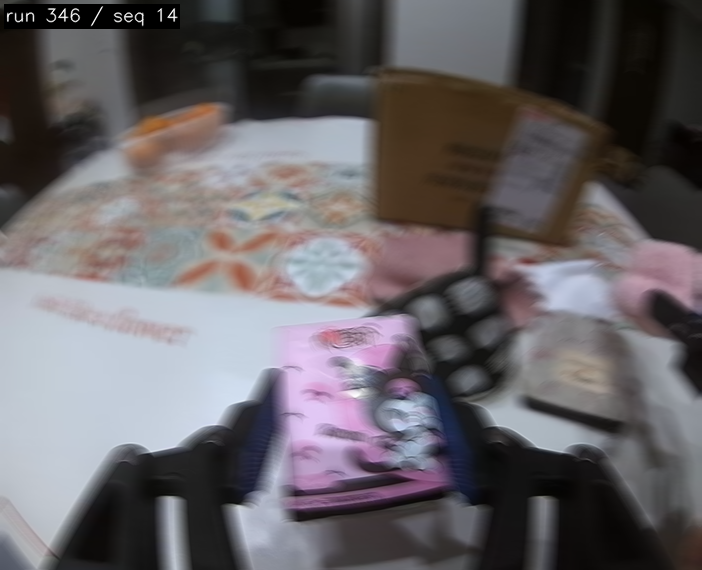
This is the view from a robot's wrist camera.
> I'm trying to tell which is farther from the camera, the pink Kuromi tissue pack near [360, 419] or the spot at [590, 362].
The spot at [590, 362] sits farther back.
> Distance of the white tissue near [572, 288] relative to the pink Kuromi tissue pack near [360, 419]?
Estimated: 9.7 inches.
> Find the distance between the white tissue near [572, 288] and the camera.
That's 9.0 inches.
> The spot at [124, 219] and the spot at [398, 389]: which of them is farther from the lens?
The more distant is the spot at [124, 219].
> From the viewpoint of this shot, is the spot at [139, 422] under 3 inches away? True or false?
False
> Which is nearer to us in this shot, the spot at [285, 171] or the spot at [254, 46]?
The spot at [285, 171], it seems.
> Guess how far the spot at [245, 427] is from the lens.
3.1 inches.
